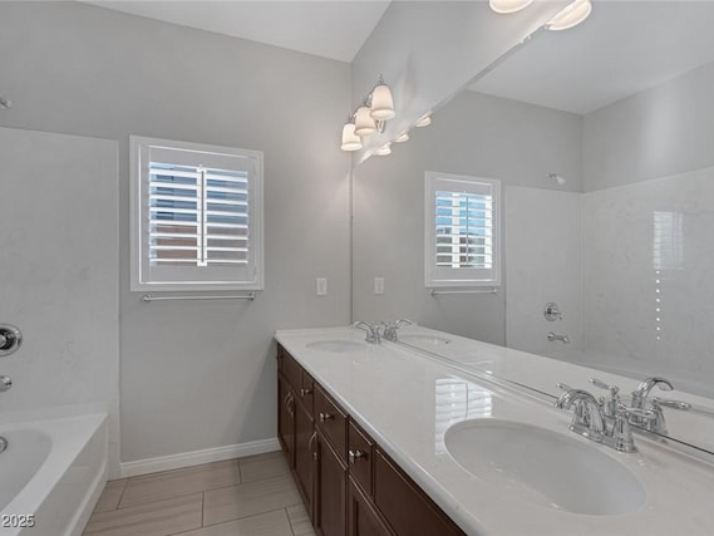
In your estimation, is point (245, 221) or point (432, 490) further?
point (245, 221)

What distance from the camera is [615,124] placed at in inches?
39.3

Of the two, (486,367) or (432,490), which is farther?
(486,367)

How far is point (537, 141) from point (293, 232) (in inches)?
72.4

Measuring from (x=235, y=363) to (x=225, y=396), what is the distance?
0.75 ft

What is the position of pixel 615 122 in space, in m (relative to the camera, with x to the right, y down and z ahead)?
(0.69, -0.39, 1.00)

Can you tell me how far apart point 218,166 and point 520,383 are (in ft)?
7.34

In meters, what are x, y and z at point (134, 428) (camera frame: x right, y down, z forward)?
(-1.38, 1.00, 2.40)

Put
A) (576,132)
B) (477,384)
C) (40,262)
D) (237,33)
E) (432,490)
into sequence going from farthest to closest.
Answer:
(237,33) > (40,262) > (477,384) > (576,132) > (432,490)

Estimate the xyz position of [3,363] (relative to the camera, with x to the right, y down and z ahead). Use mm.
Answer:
(-1963, 530, 2150)

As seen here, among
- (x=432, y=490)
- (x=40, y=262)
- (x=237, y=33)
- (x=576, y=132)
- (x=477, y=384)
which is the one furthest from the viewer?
(x=237, y=33)

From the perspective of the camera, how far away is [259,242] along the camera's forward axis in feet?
8.68

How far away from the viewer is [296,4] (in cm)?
233

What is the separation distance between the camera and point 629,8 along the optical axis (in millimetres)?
968

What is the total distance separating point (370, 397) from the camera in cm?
131

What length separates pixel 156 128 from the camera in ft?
8.00

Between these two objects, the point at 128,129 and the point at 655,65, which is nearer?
the point at 655,65

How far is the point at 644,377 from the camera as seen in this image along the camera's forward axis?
0.96m

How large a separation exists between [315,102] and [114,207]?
60.6 inches

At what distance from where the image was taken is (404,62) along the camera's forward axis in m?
2.22

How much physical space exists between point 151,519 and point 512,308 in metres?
2.06

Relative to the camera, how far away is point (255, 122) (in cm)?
268

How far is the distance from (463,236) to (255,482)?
190 centimetres
